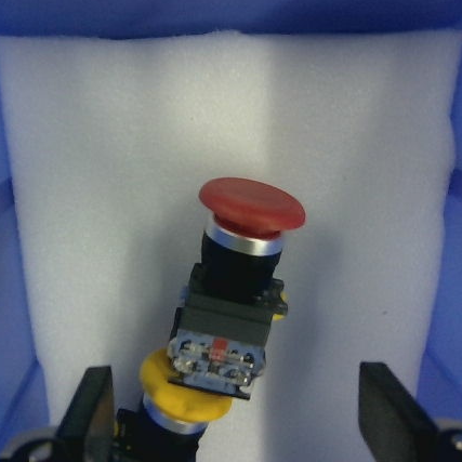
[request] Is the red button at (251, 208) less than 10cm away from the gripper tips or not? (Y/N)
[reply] Y
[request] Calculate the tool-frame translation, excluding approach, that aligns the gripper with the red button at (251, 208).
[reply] right by 0.6cm, then up by 5.5cm
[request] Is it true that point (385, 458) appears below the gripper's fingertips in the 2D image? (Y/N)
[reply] Y
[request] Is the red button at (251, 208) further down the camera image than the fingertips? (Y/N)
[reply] N
